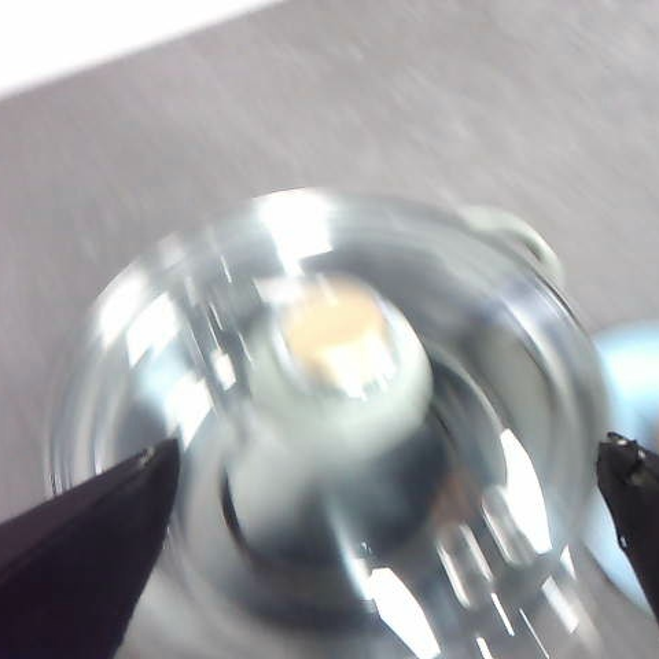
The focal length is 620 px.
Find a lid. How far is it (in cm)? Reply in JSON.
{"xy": [371, 380], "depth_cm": 23.3}
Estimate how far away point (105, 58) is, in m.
0.617
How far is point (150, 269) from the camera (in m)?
0.306
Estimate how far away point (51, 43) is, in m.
0.581
